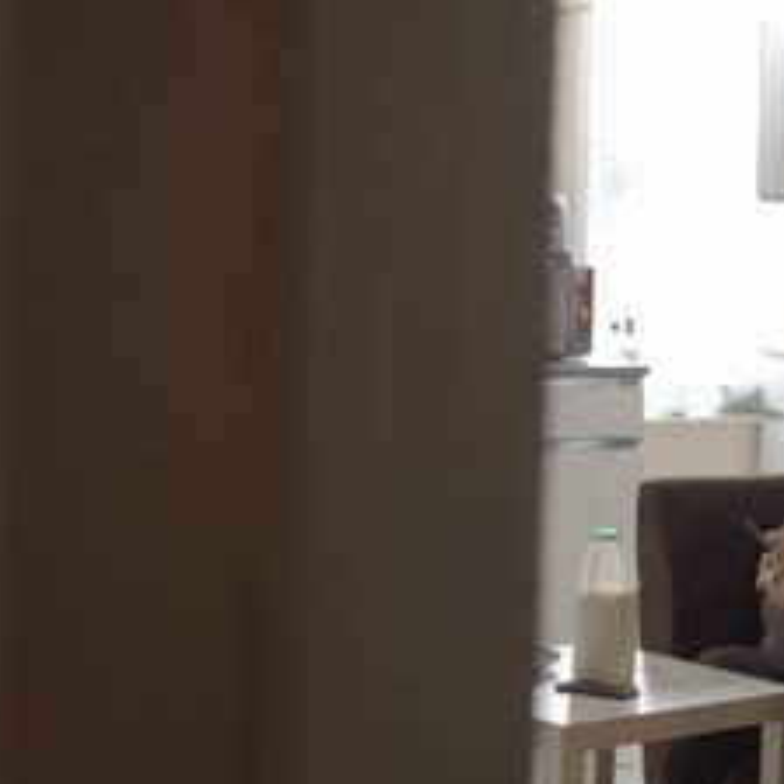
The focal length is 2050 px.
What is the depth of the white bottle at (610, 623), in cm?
298.2
